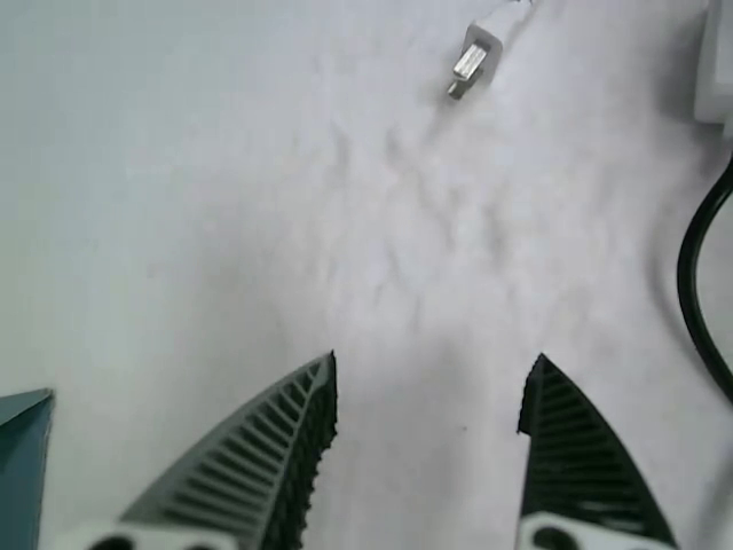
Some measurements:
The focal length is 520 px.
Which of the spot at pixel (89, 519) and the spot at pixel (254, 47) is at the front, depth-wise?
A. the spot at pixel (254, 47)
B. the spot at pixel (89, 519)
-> B. the spot at pixel (89, 519)
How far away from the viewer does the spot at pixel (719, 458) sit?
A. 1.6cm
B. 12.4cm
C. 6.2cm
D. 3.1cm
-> B. 12.4cm
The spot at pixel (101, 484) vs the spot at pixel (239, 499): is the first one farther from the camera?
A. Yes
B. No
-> A. Yes
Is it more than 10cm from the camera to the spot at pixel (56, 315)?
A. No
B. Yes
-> B. Yes
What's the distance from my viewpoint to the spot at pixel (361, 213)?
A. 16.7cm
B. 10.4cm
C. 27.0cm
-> A. 16.7cm
